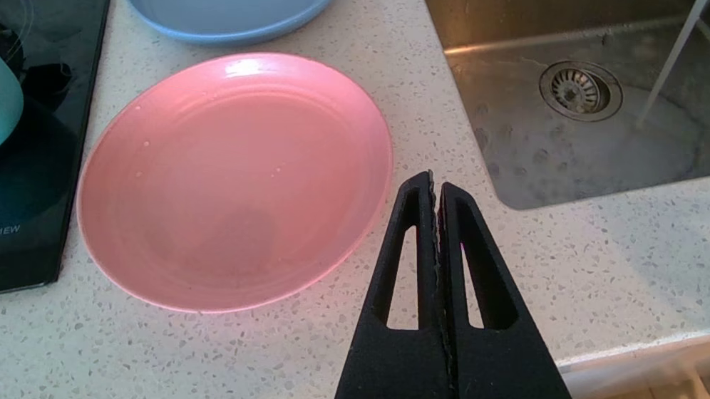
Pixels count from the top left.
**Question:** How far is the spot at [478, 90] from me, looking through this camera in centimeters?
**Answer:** 67.7

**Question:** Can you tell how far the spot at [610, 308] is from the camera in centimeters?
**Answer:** 26.8

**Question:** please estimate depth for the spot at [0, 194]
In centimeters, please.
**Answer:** 33.4

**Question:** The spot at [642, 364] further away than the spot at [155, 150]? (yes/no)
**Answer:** No

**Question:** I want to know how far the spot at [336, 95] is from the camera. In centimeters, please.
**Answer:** 33.8

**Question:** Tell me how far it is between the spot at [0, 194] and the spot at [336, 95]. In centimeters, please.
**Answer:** 24.0

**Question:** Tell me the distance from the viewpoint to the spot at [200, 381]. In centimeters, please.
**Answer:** 26.1

